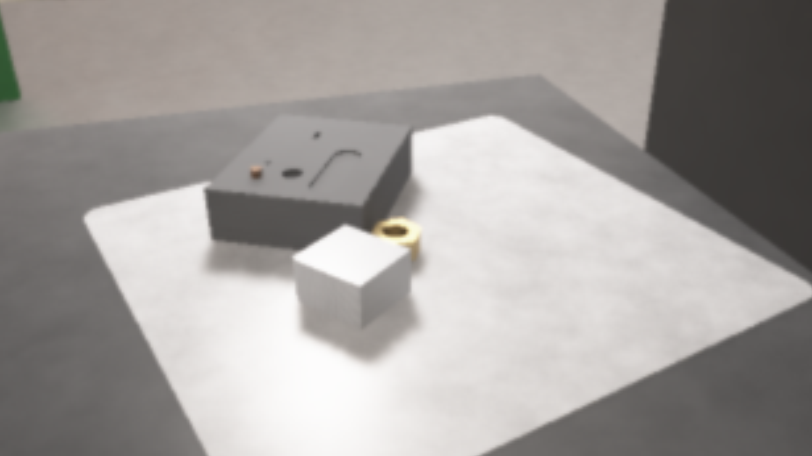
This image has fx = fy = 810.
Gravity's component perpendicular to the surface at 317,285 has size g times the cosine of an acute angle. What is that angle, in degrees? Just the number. 89
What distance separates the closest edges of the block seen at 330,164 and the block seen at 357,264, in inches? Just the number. 0.6
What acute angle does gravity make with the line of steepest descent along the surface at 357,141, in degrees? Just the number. 88
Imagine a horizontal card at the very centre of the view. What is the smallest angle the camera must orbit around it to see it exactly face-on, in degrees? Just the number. 61
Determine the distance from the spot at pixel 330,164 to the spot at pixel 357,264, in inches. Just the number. 6.4
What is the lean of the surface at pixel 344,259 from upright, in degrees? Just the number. 90
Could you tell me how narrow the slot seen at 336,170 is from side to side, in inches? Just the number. 1.0
